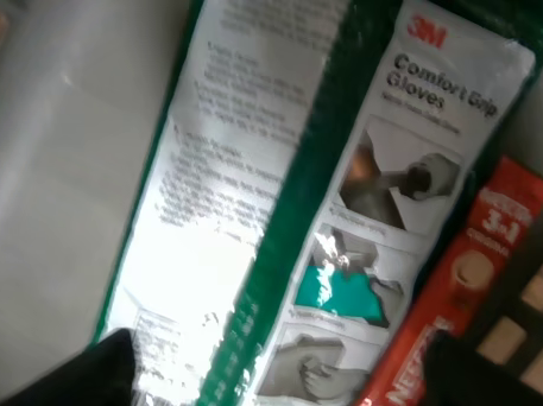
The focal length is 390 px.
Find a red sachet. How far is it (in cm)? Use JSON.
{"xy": [453, 298], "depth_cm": 17.9}
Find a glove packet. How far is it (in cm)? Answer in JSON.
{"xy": [370, 226], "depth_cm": 16.8}
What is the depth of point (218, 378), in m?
0.180
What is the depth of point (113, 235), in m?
0.169
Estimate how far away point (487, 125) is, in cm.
16.2
